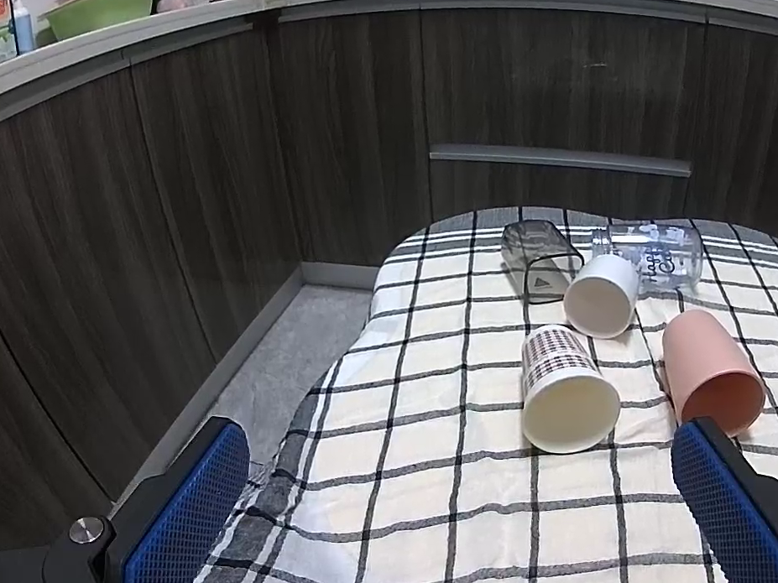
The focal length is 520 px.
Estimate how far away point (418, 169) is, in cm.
118.8
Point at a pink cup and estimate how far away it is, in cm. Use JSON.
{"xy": [710, 376], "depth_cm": 34.1}
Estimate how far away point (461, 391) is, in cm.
43.5
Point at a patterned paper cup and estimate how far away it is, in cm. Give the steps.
Location: (565, 387)
Edge pixels: (520, 389), (615, 389)
Size in the image = 615 - 520 = 95 px
True size ≈ 6.9 cm
Depth = focal length * true size / size in the image = 520 * 6.9 / 95 = 37.8 cm
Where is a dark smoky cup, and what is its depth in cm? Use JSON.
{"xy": [538, 258], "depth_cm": 53.3}
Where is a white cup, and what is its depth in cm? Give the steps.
Location: (601, 294)
Edge pixels: (589, 336), (616, 255)
Size in the image = sqrt((616 - 589)^2 + (336 - 255)^2) = 85 px
True size ≈ 8.3 cm
Depth = focal length * true size / size in the image = 520 * 8.3 / 85 = 50.8 cm
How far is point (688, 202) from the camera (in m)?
1.086
